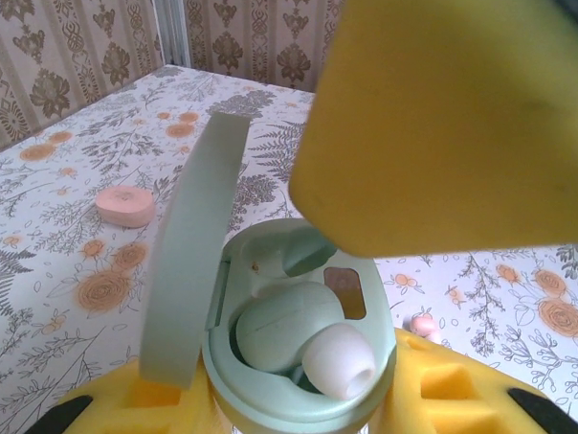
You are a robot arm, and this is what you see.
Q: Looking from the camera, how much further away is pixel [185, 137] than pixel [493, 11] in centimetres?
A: About 49.4 centimeters.
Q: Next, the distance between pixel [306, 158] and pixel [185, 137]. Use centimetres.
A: About 50.9 centimeters.
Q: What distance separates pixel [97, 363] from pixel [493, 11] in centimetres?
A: About 31.8 centimeters.
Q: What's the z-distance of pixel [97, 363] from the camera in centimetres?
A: About 27.4 centimeters.
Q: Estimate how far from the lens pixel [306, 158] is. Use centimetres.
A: About 4.6 centimeters.
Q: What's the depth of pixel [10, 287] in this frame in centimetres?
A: About 32.1 centimeters.
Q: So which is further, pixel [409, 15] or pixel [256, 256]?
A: Pixel [256, 256].
